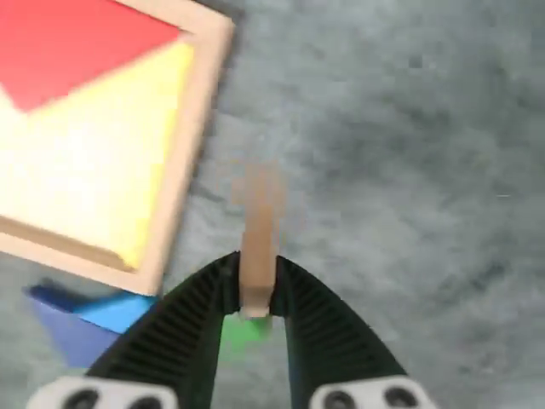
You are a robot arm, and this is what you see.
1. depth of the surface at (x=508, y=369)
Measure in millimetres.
Around 197 mm.
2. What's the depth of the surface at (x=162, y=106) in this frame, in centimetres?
It's 14.7 cm away.
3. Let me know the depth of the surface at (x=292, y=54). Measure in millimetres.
142 mm, roughly.
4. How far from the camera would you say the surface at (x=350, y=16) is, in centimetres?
13.7 cm.
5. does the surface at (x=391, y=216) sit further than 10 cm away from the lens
Yep.
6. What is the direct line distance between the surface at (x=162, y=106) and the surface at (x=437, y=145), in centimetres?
The distance is about 10.9 cm.
